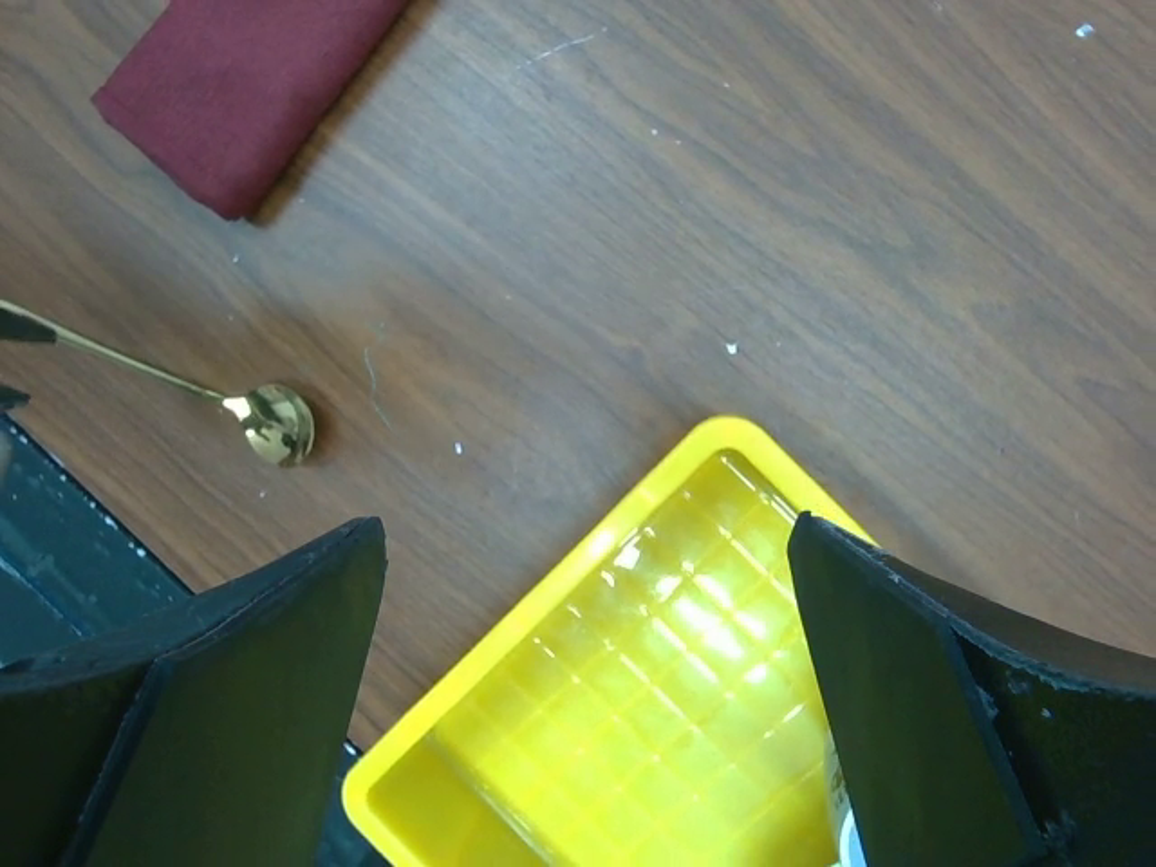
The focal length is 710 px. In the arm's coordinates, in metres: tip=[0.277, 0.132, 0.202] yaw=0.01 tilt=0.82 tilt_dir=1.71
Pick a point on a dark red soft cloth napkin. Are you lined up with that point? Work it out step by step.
Dark red soft cloth napkin: pixel (230, 82)
Spot straight below the gripper: (647, 457)
Error right in the picture: about -0.191 m
Error up in the picture: about 0.175 m
Picture right, in the arm's axes = (cos(yaw), sin(yaw)) = (cos(0.01), sin(0.01)) = (1.000, 0.010)
Picture up, in the arm's axes = (-sin(yaw), cos(yaw)) = (-0.010, 1.000)
Move = error right * picture right + error up * picture up = -0.191 * (1.000, 0.010) + 0.175 * (-0.010, 1.000) = (-0.193, 0.173) m
New position = tip + move = (0.277, 0.132) + (-0.193, 0.173) = (0.084, 0.305) m
Length of the move = sqrt((-0.193)^2 + 0.173^2) = 0.259 m
Lined up (within 0.02 m)? 0.259 >= 0.02, so no
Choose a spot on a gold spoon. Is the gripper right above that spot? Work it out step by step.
Gold spoon: pixel (275, 416)
Spot straight below the gripper: (647, 457)
Error right in the picture: about -0.180 m
Error up in the picture: about 0.020 m
Picture right, in the arm's axes = (cos(yaw), sin(yaw)) = (cos(0.01), sin(0.01)) = (1.000, 0.010)
Picture up, in the arm's axes = (-sin(yaw), cos(yaw)) = (-0.010, 1.000)
Move = error right * picture right + error up * picture up = -0.180 * (1.000, 0.010) + 0.020 * (-0.010, 1.000) = (-0.180, 0.018) m
New position = tip + move = (0.277, 0.132) + (-0.180, 0.018) = (0.097, 0.150) m
Length of the move = sqrt((-0.180)^2 + 0.018^2) = 0.181 m
Lined up (within 0.02 m)? 0.181 >= 0.02, so no
